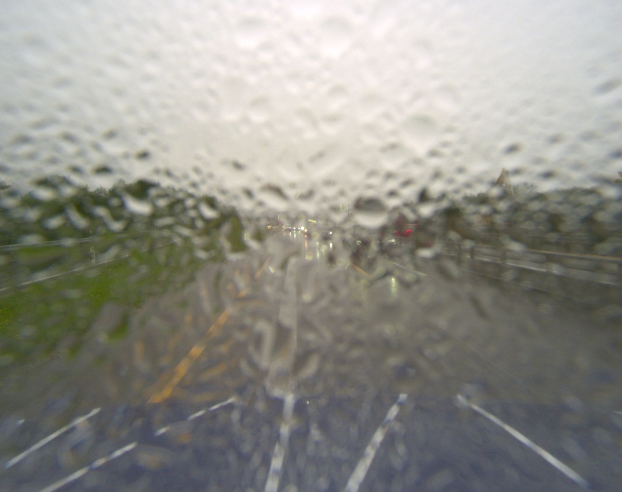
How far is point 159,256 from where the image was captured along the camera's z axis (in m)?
17.4

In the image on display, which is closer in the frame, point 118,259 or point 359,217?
point 118,259

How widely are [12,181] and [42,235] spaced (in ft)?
16.6

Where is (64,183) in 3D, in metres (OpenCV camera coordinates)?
(-27.22, -6.87, 34.08)

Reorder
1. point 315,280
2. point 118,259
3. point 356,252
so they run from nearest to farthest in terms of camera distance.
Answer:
point 315,280 → point 356,252 → point 118,259

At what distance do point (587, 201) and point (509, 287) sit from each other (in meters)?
48.3

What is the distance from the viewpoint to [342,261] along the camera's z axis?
1439cm

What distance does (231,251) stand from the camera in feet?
63.3

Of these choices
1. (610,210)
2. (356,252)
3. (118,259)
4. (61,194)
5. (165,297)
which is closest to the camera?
(165,297)

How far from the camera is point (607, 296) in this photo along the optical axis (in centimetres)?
582

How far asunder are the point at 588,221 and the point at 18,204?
62182mm

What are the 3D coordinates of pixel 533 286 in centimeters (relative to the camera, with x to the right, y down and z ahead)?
(470, 83, 728)

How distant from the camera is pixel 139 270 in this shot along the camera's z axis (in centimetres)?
1337

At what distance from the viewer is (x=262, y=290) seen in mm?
8578

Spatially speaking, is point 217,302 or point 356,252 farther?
point 356,252

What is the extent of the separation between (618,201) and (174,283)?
162 ft

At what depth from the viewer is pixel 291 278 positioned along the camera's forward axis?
33.7 feet

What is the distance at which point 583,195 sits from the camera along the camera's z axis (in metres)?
47.5

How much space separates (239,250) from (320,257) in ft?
23.2

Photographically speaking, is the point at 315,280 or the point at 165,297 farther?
the point at 315,280

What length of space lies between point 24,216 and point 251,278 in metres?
26.9

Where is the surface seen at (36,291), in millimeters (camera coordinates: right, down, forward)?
(-7986, 1298, 9067)

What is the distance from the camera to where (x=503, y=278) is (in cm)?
850
